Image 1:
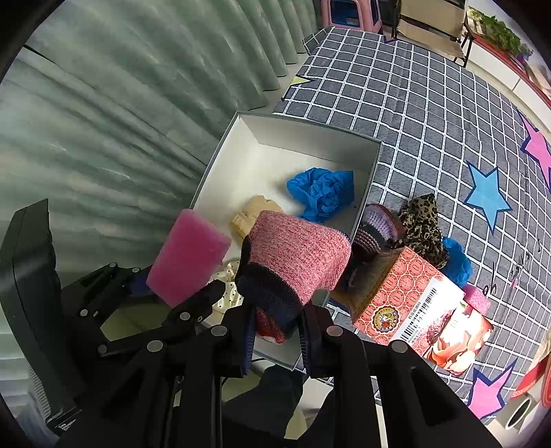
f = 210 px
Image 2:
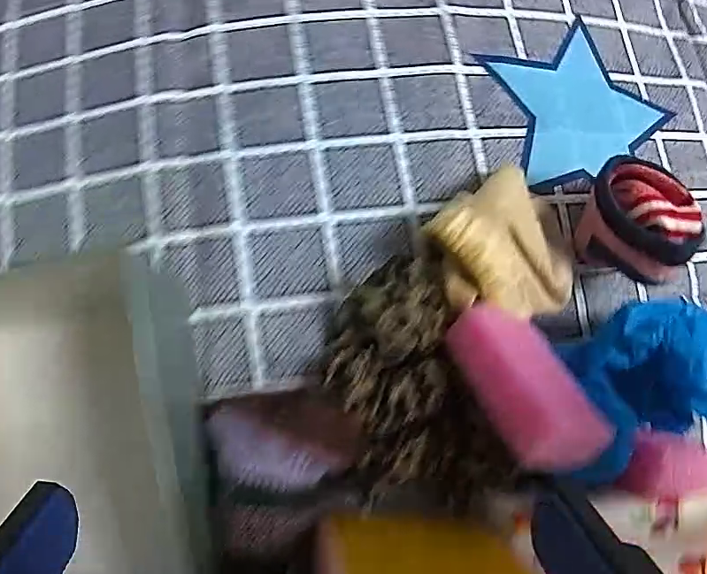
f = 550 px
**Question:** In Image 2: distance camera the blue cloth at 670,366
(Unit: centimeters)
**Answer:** 21.1

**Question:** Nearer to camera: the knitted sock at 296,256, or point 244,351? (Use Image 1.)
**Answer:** point 244,351

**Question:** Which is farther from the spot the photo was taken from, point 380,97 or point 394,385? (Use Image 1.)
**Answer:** point 380,97

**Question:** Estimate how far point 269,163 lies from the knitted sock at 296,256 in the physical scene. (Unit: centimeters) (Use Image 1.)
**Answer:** 28.2

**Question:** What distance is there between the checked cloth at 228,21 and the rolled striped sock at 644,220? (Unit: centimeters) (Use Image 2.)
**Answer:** 23.8

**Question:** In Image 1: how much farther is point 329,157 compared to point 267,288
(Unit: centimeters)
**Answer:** 21.6

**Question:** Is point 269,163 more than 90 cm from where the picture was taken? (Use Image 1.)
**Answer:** No

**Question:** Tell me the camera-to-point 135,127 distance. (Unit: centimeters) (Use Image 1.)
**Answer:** 50.6

